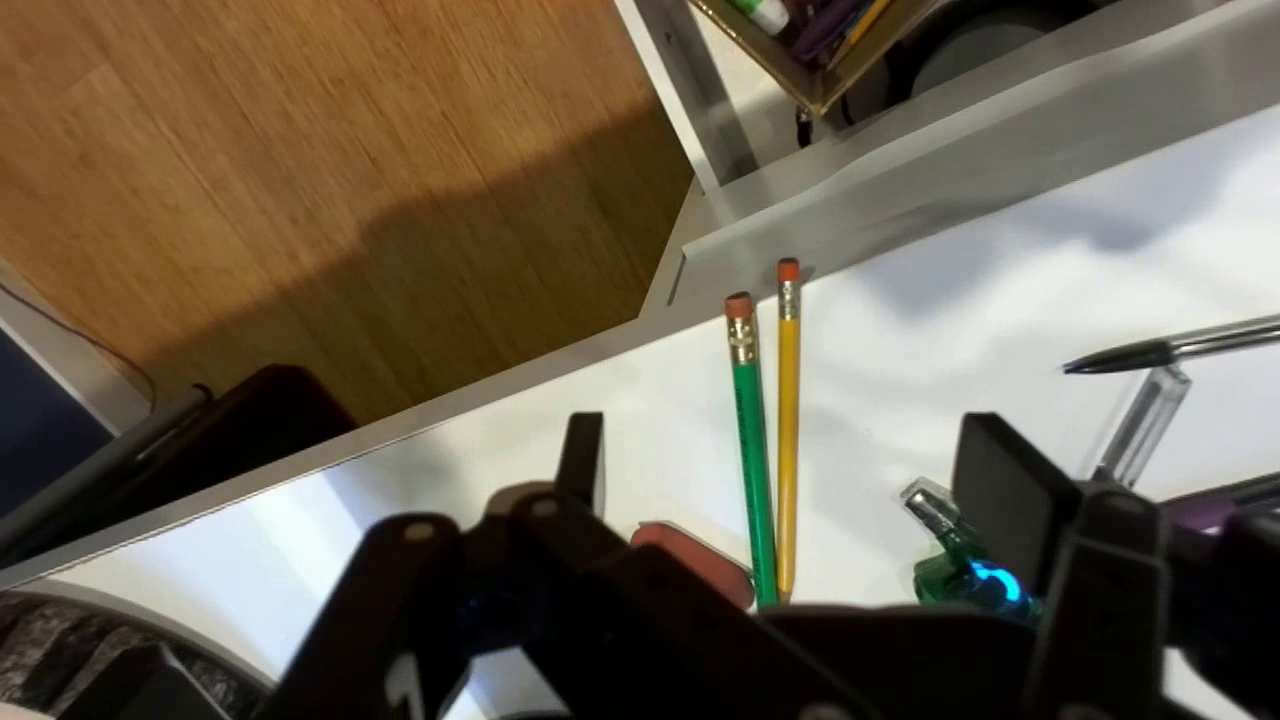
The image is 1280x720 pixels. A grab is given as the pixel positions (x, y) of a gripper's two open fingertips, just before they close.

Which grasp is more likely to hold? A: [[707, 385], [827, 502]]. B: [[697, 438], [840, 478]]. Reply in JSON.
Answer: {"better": "B", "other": "slips"}

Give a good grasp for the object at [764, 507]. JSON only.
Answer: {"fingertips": [[713, 442], [825, 446]]}

